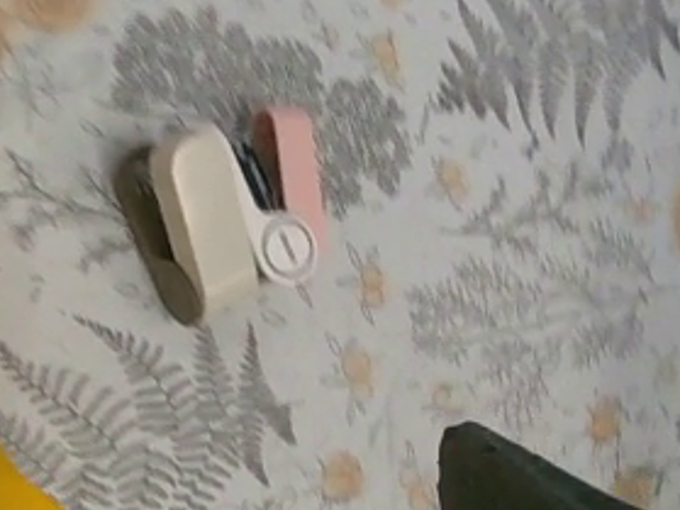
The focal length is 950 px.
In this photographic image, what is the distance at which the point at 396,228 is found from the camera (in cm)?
40.0

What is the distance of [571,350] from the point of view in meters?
0.44

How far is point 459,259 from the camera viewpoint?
0.42 metres

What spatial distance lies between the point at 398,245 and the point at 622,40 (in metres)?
0.17

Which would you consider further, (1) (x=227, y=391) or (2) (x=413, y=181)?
(2) (x=413, y=181)

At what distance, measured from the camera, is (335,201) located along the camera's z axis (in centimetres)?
38.6

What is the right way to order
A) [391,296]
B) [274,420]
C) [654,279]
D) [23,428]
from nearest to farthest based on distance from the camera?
1. [23,428]
2. [274,420]
3. [391,296]
4. [654,279]

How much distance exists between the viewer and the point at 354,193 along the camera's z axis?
0.39 metres

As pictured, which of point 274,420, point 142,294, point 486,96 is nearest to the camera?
point 142,294

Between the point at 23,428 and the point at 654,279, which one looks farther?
the point at 654,279

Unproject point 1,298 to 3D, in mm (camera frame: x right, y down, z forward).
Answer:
(-115, 15, 309)

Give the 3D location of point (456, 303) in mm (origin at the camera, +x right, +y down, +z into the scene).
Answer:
(48, 21, 412)

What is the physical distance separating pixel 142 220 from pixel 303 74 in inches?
3.76

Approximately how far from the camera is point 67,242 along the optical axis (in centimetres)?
32.4

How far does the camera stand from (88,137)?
33.4 cm

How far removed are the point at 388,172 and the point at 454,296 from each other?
0.195 ft

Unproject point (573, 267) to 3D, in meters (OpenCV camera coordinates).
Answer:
(0.103, 0.006, 0.450)

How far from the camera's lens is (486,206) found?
427mm

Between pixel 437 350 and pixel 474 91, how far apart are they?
114 mm

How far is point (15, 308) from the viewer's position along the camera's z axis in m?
0.31

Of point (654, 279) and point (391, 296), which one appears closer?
point (391, 296)

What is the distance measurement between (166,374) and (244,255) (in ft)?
0.18

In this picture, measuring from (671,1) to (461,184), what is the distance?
166 millimetres
